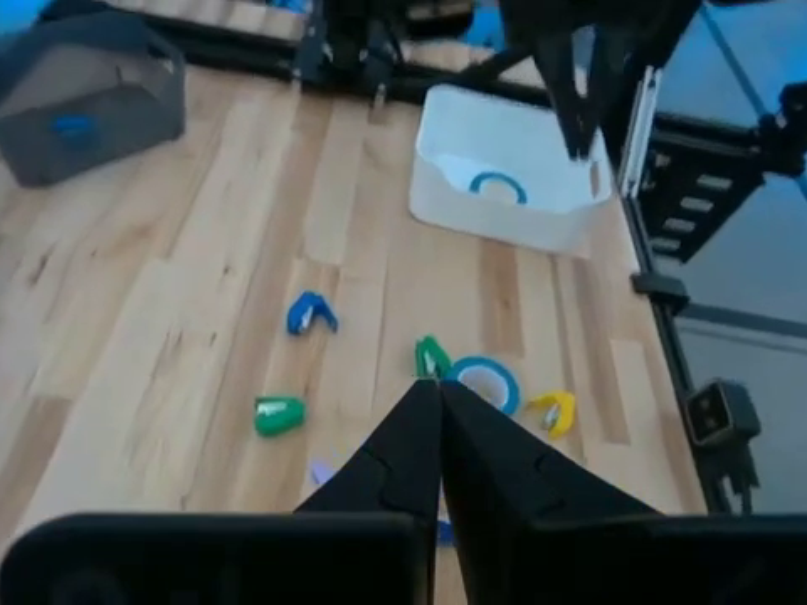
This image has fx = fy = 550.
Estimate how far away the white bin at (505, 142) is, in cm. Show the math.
Actual span ≈ 20.9 cm
Opposite edges: (416, 148), (609, 197)
Apparent span = √((609 - 416)² + (197 - 148)²) = 199 px
Distance = focal length · actual span / apparent span = 550 · 20.9 / 199 = 57.8 cm
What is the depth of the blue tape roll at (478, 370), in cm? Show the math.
Actual span ≈ 5.8 cm
Opposite edges: (456, 361), (519, 398)
Apparent span = √((519 - 456)² + (398 - 361)²) = 73 px
Distance = focal length · actual span / apparent span = 550 · 5.8 / 73 = 43.7 cm
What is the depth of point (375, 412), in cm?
43.9
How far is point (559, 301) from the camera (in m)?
0.545
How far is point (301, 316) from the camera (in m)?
0.465
